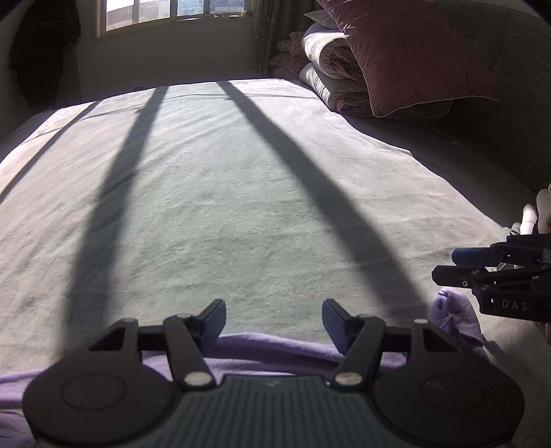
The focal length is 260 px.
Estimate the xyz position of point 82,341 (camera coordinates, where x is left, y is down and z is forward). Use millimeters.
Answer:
(165, 84, 164)

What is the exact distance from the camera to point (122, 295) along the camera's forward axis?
0.205 meters

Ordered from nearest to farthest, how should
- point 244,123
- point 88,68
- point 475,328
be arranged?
point 475,328
point 244,123
point 88,68

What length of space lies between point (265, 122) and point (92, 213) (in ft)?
1.433

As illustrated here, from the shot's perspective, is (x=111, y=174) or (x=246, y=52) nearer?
(x=111, y=174)

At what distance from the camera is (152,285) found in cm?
21.8

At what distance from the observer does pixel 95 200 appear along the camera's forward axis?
309 millimetres

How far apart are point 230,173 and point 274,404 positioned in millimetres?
356

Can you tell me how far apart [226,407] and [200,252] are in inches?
8.44

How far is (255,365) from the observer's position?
173mm

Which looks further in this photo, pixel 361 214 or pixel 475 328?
pixel 361 214

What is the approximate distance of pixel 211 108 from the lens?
0.654 meters

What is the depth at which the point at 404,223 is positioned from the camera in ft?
1.023

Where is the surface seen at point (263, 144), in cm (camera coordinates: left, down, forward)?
(2.0, -18.7, 46.3)

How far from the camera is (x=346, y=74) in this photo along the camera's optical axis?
0.650 m

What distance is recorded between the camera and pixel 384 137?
21.73 inches

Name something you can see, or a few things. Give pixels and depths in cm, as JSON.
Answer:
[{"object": "purple garment", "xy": [276, 348], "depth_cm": 17.7}, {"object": "grey bed cover", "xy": [241, 206], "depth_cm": 31.3}, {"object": "maroon pillow", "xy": [414, 52], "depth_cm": 45.0}]

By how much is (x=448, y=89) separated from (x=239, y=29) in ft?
6.370
